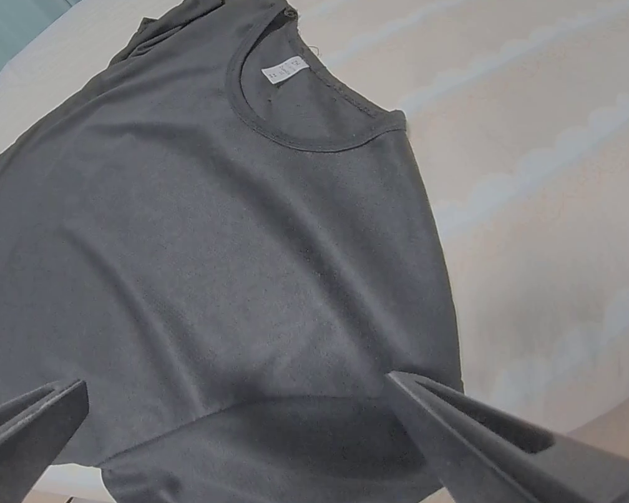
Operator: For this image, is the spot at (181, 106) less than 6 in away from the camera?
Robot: No.
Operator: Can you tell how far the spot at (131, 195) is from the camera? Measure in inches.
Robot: 8.3 in.
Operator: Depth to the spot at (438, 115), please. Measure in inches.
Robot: 7.0 in.
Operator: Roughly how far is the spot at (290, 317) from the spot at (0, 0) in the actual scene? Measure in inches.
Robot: 78.4 in.
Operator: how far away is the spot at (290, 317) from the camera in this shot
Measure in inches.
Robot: 5.9 in.
